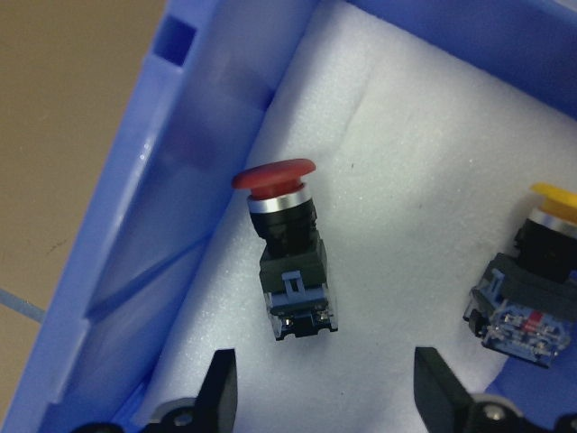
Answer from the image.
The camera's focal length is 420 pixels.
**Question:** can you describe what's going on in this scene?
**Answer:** a gripper is positioned over a blue bin with a white liner at the bottom. two push button switches are lying inside, one with a red top and one with a yellow top that's partly cut off at the right edge. a brownish surface shows outside the bin on the left.

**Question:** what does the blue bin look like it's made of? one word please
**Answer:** plastic

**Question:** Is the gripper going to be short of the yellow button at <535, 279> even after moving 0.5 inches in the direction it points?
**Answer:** Yes.

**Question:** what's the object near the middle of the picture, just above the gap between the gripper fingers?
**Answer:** it's a push button switch with a red mushroom-shaped head.

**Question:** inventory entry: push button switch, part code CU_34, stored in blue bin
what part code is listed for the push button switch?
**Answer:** the part code listed is CU_34.

